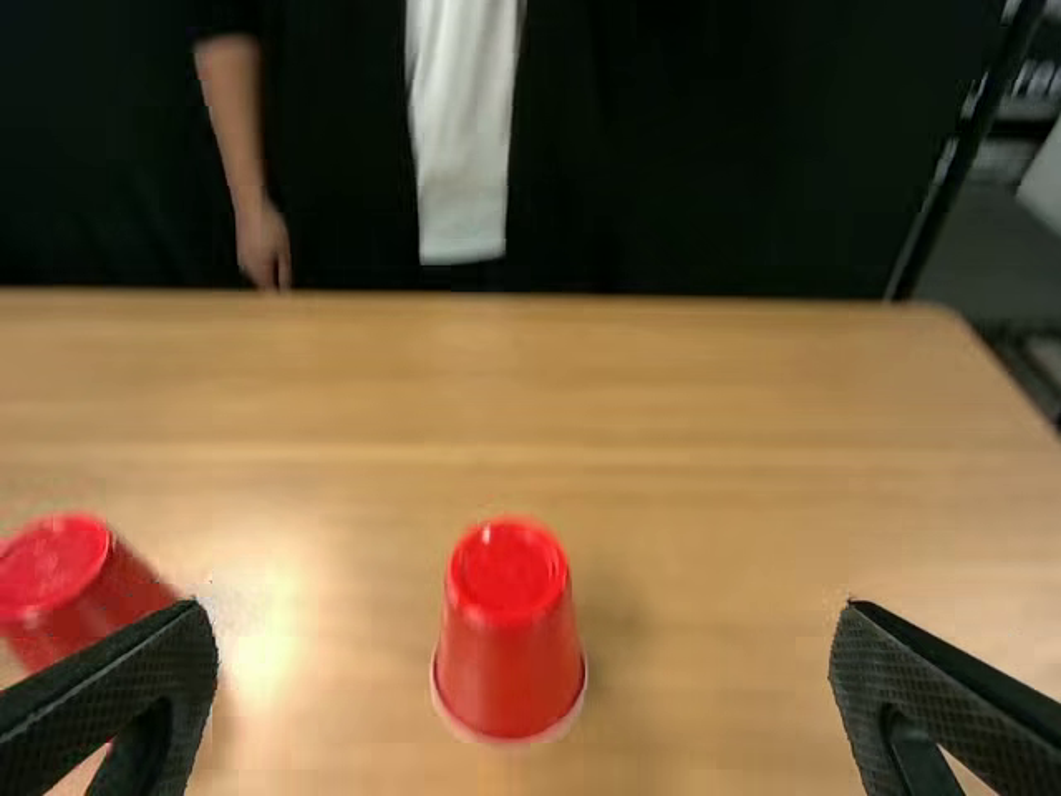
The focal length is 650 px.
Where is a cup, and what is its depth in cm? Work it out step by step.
Position in the image: (509, 662)
Opposite edges: (441, 630), (576, 630)
Apparent size = 576 - 441 = 135 px
Real size ≈ 7.2 cm
Distance from the camera = focal length * real size / apparent size = 650 * 7.2 / 135 = 34.7 cm
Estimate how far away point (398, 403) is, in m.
0.584
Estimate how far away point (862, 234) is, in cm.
85.3
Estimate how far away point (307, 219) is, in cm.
71.4
